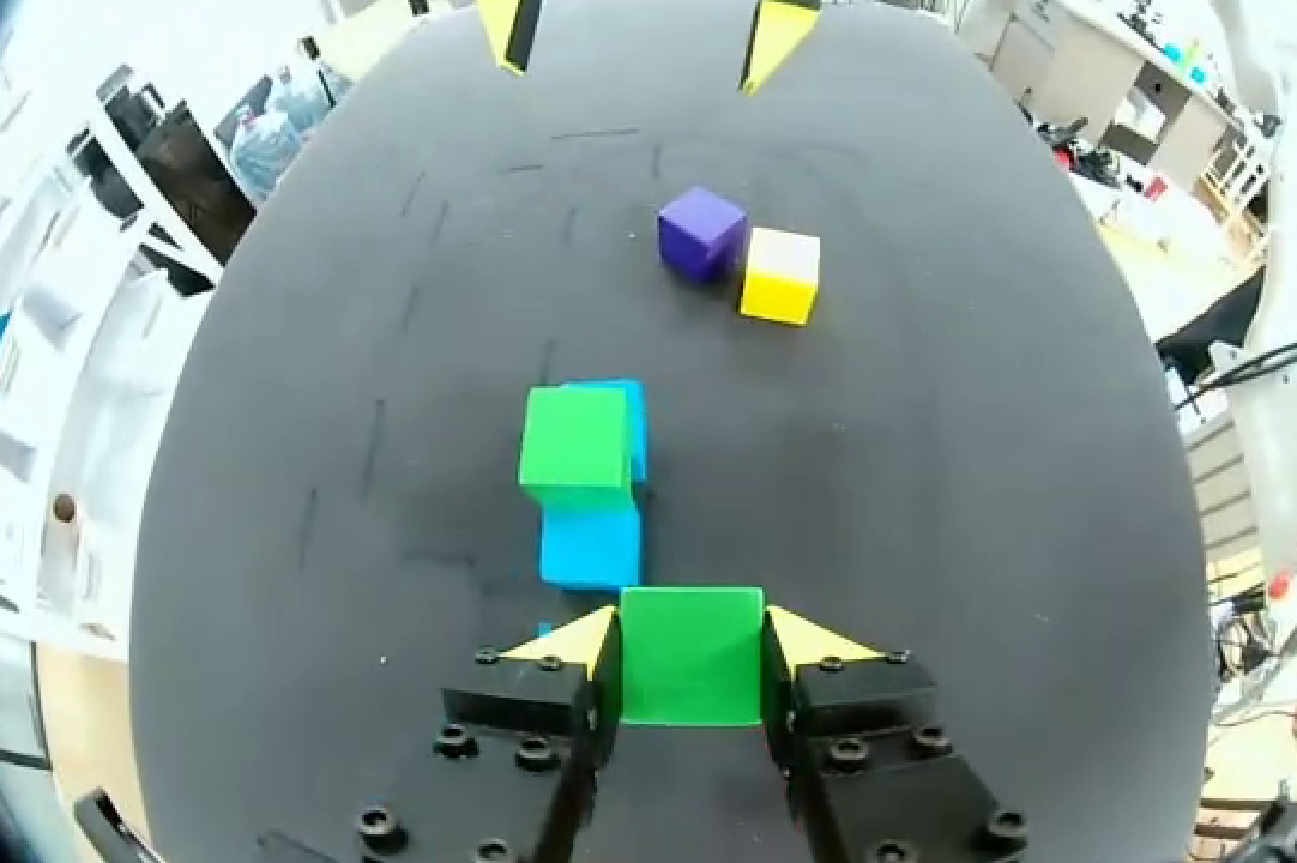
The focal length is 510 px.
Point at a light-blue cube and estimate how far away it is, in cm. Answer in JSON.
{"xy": [588, 550], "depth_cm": 15.9}
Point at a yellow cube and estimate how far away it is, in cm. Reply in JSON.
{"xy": [780, 281], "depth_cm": 20.5}
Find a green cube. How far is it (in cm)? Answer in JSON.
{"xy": [691, 638], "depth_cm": 9.9}
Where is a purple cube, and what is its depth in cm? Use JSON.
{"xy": [701, 231], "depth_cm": 21.3}
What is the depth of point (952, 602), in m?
0.178
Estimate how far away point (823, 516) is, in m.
0.194
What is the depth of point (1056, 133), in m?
1.235
